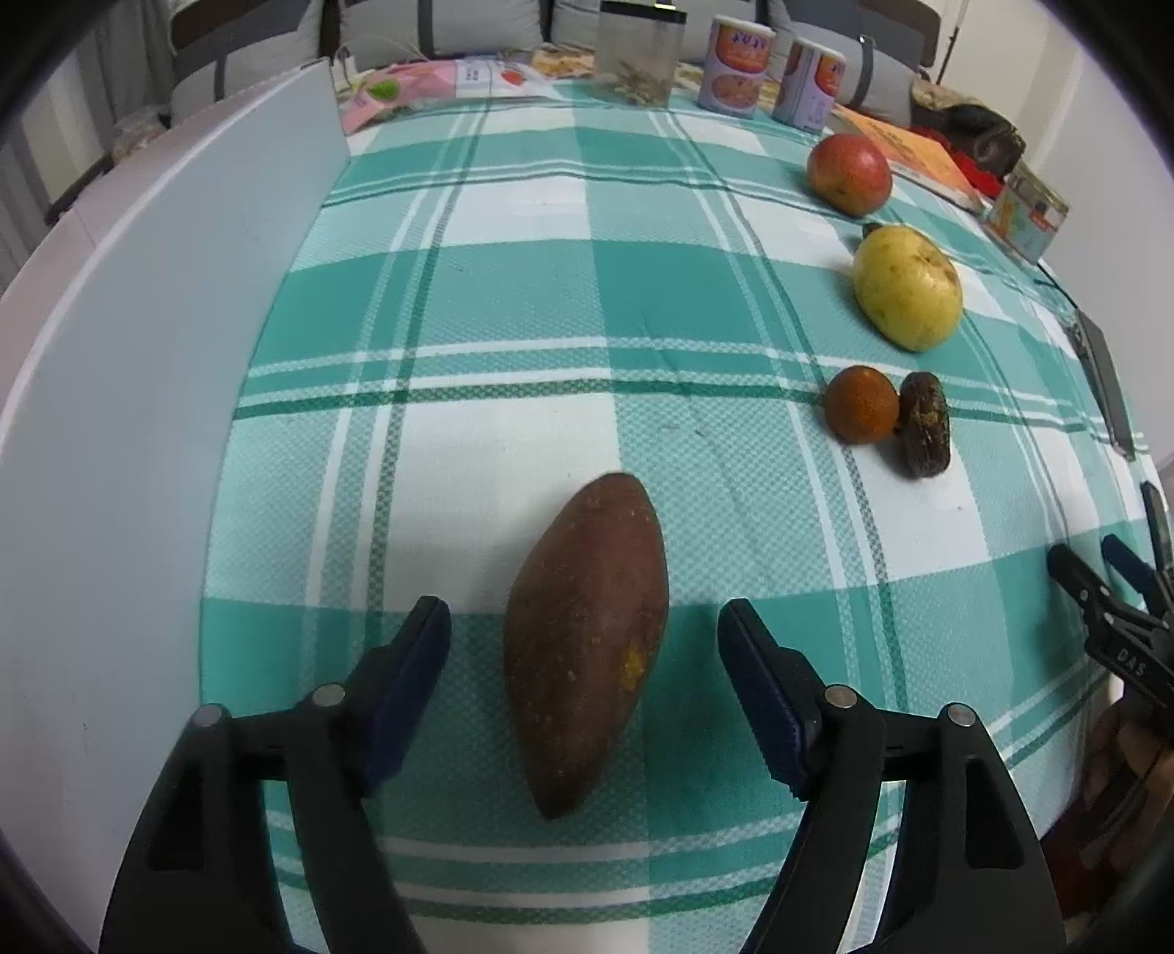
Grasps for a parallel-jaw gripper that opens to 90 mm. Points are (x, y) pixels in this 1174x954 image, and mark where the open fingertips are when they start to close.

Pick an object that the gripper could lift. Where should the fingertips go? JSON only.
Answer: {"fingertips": [[805, 375], [953, 473]]}

